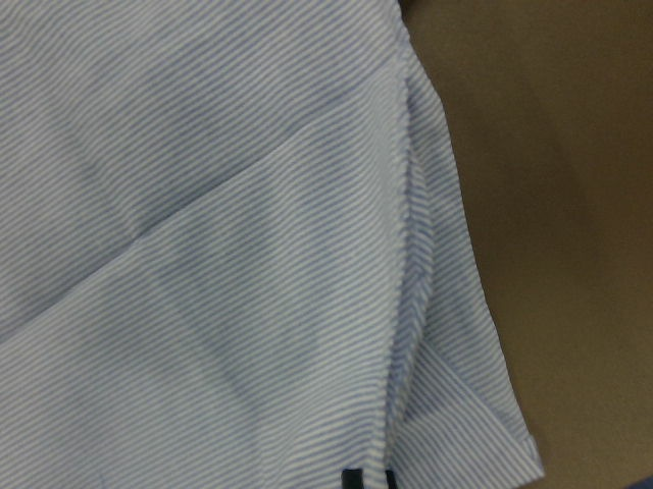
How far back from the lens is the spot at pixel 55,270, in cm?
19.0 cm

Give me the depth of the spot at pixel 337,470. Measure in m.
0.157 m

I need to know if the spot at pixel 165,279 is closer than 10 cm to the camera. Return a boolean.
false

